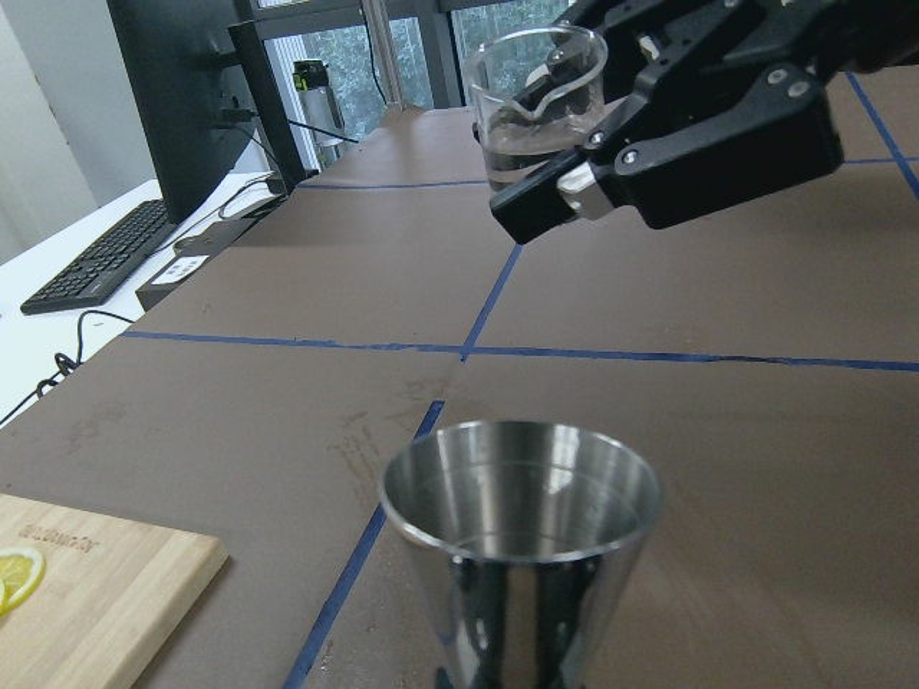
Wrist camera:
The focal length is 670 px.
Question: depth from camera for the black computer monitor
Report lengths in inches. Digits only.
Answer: 37.0

